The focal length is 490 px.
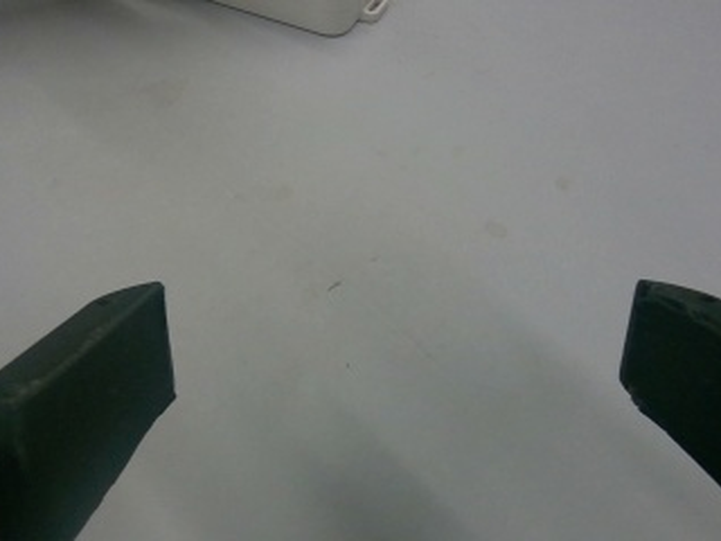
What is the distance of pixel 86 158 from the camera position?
205 millimetres

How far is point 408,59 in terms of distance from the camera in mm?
255

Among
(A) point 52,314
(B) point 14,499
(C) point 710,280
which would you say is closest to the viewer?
(B) point 14,499

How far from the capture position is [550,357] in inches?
6.45

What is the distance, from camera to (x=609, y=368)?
163 mm

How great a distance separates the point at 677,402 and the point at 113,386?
91 mm

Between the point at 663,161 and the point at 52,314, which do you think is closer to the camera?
the point at 52,314

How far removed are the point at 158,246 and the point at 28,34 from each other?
171mm

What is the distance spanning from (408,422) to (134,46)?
23.5 cm

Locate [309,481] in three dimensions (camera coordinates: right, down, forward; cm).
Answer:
(-1.4, 6.0, 13.9)

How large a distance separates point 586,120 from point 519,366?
13.7 cm

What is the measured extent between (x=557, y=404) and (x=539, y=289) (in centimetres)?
4.3

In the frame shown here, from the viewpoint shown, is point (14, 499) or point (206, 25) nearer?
point (14, 499)

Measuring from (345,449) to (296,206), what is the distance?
0.316 ft

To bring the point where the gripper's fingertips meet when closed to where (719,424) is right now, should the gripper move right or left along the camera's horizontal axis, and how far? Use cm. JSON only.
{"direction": "right", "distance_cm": 4.8}

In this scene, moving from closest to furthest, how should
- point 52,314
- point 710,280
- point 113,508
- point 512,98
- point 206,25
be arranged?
point 113,508 → point 52,314 → point 710,280 → point 512,98 → point 206,25

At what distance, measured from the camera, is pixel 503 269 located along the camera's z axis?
0.183 meters

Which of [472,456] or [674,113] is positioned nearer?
[472,456]

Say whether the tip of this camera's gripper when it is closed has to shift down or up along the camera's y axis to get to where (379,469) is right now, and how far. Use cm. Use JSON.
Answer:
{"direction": "down", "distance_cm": 5.1}

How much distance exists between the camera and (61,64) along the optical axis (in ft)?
0.792

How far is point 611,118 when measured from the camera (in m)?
0.235

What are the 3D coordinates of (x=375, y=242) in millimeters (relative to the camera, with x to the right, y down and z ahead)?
(6, -11, 187)

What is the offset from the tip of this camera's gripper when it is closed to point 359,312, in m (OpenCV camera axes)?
(-0.008, 0.008, 0.058)

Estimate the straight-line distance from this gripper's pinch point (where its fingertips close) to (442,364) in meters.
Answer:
0.058

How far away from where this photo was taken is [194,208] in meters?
0.192

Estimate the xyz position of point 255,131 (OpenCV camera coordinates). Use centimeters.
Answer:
(-4.7, -6.2, 21.9)

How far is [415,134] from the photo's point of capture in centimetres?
22.3
